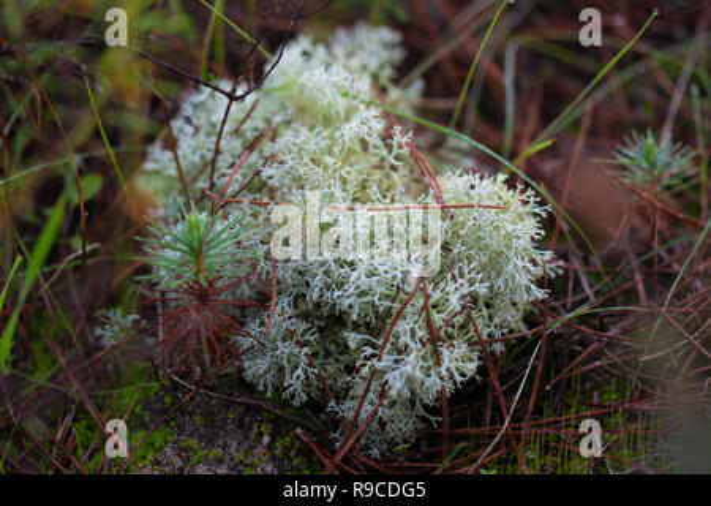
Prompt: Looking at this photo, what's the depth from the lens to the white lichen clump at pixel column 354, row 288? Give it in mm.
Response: 296 millimeters.

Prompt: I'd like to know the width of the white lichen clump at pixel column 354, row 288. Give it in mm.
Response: 142 millimeters.

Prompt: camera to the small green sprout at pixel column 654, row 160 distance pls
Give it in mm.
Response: 360 millimeters.

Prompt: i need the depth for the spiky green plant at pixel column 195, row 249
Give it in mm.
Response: 275 millimeters.

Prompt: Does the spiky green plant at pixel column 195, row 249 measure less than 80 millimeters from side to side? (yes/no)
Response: Yes.

